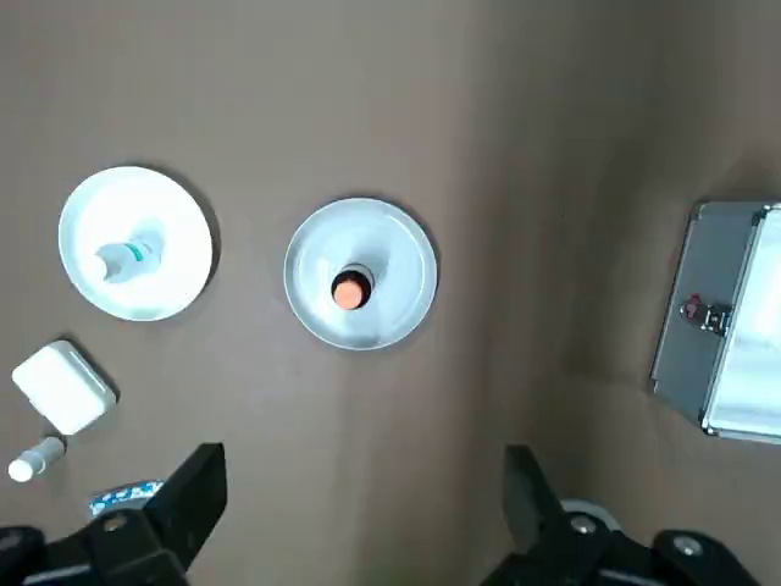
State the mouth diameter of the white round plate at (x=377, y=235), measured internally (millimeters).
171 millimeters.
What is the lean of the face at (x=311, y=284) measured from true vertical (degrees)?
83 deg.
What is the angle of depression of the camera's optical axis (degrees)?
80 deg.
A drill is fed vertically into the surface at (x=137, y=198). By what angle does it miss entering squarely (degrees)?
5 deg.
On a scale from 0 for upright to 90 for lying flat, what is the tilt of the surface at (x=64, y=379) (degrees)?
85 deg.
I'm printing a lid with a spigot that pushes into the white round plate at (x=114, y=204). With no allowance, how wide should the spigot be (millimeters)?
167 millimeters.
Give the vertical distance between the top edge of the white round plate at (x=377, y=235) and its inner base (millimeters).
12 millimeters.
